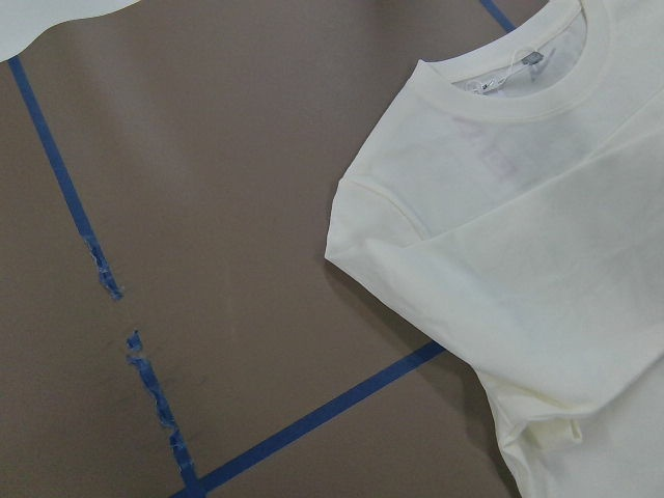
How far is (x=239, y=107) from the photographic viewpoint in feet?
1.338

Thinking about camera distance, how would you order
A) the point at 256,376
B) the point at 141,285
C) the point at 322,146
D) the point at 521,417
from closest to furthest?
the point at 521,417, the point at 256,376, the point at 141,285, the point at 322,146

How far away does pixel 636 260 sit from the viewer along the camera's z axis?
0.352 meters

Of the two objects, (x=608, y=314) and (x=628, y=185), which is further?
(x=628, y=185)

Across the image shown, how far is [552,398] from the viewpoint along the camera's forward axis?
30.8 cm

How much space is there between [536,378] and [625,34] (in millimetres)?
321

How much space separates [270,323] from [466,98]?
0.803ft

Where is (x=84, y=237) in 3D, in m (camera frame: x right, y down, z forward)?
(-0.191, -0.011, 0.372)

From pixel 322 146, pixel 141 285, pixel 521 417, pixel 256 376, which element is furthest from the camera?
pixel 322 146

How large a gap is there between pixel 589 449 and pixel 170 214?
1.115ft

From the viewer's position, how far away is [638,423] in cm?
31.9

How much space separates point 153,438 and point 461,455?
20.5 cm

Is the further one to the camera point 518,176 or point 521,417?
point 518,176

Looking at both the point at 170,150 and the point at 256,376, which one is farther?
the point at 170,150

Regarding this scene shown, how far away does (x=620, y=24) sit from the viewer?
1.400 feet

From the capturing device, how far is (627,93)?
1.322 ft

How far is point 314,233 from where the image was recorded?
0.369 meters

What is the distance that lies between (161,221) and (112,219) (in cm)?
3.9

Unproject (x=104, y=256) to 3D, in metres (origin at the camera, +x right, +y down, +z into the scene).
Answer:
(-0.173, 0.004, 0.366)

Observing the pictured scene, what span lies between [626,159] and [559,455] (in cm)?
23.3

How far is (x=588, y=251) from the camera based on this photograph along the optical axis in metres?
0.355

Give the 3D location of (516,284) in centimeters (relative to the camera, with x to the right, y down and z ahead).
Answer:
(13.2, 2.4, 34.7)

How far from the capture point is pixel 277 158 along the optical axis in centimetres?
39.1
